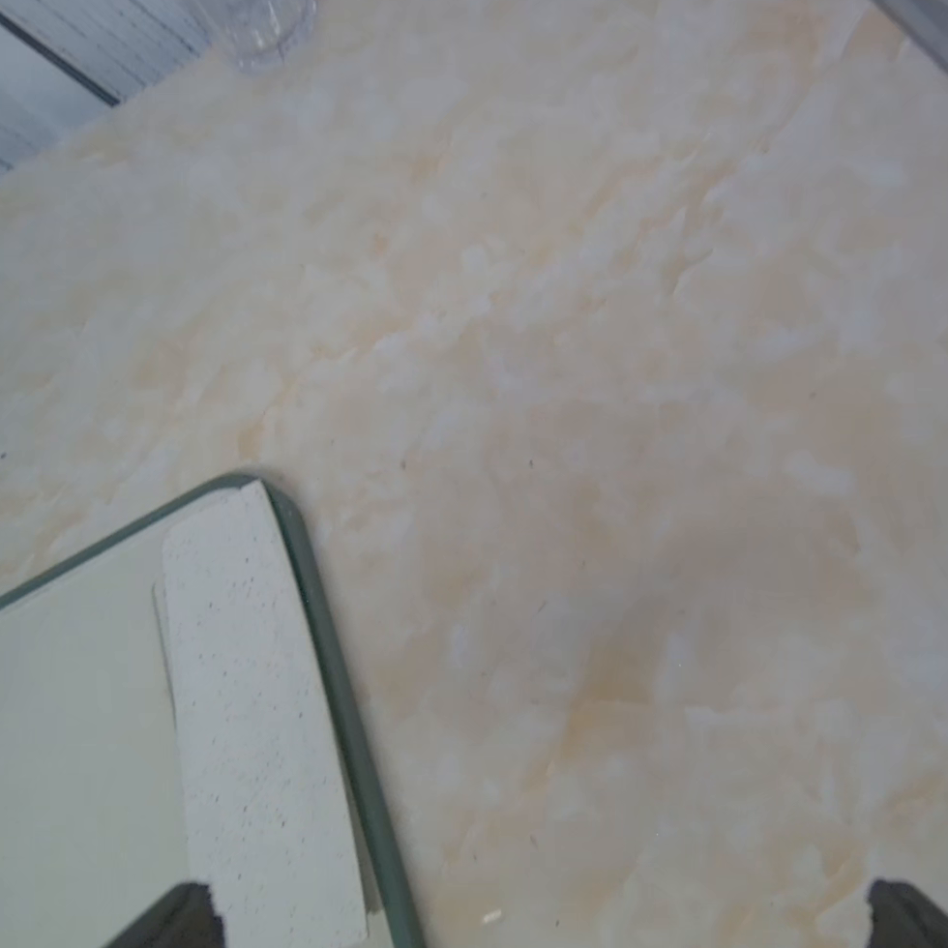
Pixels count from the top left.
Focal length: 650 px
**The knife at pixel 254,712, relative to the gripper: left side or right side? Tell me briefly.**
left

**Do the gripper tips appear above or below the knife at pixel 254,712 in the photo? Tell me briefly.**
In the photo, the gripper tips are below the knife at pixel 254,712.

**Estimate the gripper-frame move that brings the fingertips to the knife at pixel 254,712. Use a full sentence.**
It's 11.8 centimeters to the left, 9.3 centimeters down and 13.1 centimeters forward.

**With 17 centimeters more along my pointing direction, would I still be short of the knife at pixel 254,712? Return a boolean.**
false

